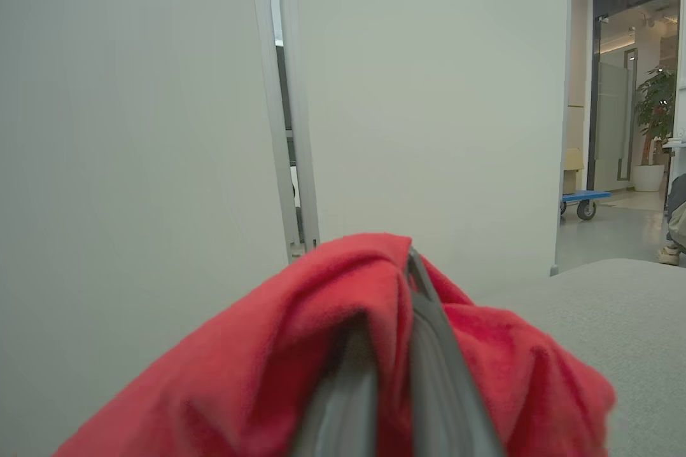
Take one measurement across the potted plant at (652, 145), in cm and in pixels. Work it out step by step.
Actual span ≈ 142.5 cm
Endpoints: (650, 191), (657, 67)
Apparent span = √((657 − 650)² + (191 − 67)²) = 124 px
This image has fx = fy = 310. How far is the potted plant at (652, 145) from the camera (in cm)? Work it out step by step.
Depth = focal length × actual span ÷ apparent span = 310 × 142.5 ÷ 124 = 356.2 cm
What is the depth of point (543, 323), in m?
0.535
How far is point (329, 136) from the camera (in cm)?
73.2
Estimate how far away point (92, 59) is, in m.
0.497
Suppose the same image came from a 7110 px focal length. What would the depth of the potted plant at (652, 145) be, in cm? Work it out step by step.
Depth = focal length × actual span ÷ apparent span = 7110 × 142.5 ÷ 124 = 8170.8 cm
